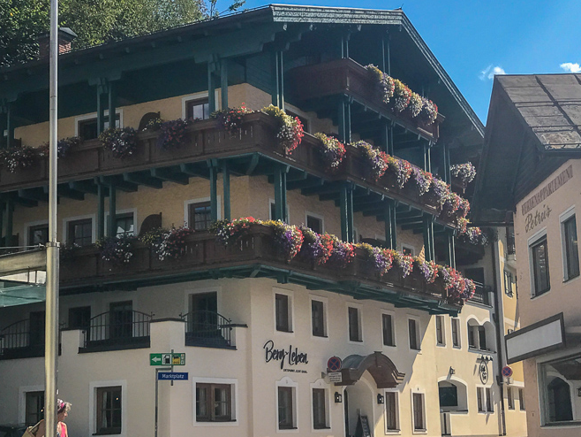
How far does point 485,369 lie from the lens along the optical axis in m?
46.7

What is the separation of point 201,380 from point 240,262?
3329 millimetres

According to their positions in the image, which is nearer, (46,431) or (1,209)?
(46,431)

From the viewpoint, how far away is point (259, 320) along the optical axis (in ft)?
96.1

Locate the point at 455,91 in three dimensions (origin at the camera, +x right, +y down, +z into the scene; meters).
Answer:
(6.65, -5.11, 40.88)

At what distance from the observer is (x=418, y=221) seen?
1533 inches

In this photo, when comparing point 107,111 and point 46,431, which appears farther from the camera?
point 107,111

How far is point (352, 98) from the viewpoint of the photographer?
107 ft

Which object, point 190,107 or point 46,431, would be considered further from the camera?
point 190,107

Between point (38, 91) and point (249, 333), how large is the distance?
36.8 ft

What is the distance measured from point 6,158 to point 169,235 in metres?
7.01

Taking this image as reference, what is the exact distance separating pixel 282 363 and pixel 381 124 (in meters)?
10.2

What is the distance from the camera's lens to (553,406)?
908 inches

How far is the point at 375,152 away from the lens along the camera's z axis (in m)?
33.0

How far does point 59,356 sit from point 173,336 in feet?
12.4

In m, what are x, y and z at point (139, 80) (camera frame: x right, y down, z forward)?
(-4.79, -4.37, 32.37)

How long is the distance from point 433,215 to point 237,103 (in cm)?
1052

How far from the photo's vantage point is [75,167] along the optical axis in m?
31.2

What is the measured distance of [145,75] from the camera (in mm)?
32146

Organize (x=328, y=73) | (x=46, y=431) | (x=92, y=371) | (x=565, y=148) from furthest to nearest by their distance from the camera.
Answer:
(x=328, y=73) → (x=92, y=371) → (x=565, y=148) → (x=46, y=431)

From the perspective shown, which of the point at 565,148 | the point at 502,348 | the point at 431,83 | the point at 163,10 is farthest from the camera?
the point at 163,10

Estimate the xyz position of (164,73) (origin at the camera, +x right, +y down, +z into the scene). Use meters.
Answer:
(-3.95, -4.53, 31.95)

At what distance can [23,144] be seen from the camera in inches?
1368
